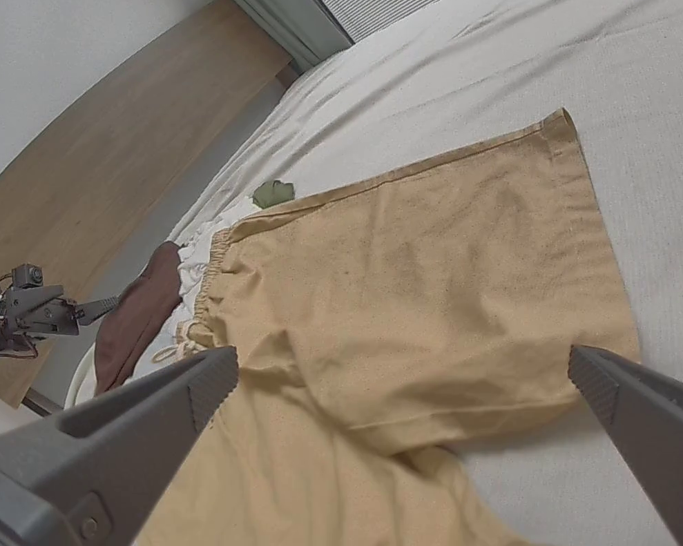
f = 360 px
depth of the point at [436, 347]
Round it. Approximately 21 centimetres
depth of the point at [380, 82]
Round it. Approximately 63 centimetres
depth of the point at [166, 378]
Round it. Approximately 8 centimetres
